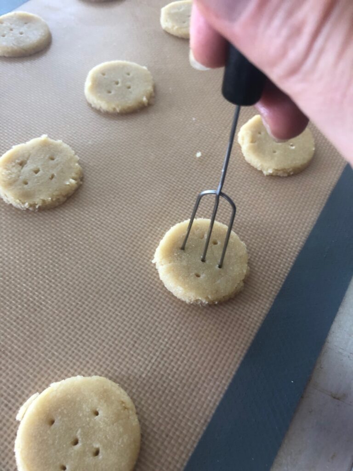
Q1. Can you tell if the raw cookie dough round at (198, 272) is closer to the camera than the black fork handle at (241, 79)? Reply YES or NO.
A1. NO

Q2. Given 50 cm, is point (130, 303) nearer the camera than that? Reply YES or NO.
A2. YES

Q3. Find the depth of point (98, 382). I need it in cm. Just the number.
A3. 31.9

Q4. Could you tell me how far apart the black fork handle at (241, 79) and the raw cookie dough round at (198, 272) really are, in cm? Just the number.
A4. 12.8

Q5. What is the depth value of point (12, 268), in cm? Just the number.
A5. 35.8

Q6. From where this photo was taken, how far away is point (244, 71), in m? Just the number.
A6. 0.252

